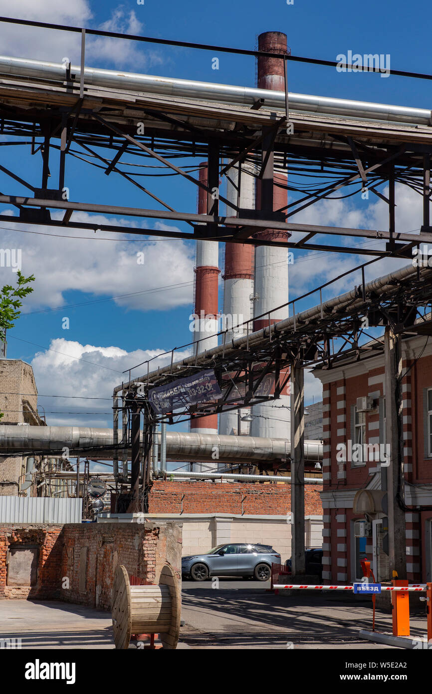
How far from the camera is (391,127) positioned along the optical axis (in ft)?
36.8

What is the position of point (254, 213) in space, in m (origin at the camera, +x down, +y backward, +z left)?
(-1.88, -10.59, -0.54)

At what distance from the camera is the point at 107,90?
10.2m

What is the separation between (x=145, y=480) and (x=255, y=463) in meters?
9.73

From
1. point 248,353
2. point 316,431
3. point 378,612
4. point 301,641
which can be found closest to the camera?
point 301,641

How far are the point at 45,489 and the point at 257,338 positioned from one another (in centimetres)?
2993

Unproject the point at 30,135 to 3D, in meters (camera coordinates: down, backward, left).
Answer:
(-3.09, -10.98, 2.71)

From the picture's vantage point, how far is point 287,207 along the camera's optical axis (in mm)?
10969

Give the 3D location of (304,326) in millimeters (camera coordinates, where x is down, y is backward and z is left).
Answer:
(-563, -20969, -2468)

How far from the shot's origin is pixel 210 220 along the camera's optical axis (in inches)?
410

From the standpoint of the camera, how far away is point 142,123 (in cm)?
1112

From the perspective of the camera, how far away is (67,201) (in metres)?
9.93

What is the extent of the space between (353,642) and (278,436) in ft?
110

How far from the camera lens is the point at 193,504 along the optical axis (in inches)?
1411

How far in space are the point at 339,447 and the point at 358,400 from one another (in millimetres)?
2149

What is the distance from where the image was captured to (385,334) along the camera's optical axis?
18.5 metres

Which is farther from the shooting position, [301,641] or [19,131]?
[301,641]

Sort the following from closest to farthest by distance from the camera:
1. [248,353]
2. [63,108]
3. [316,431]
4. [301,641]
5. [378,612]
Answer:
[63,108] → [301,641] → [378,612] → [248,353] → [316,431]

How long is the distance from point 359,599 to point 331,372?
24.4ft

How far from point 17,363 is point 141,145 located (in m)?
32.8

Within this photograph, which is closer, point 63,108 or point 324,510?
point 63,108

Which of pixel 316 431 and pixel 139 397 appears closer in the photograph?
pixel 139 397

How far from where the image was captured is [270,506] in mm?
37062
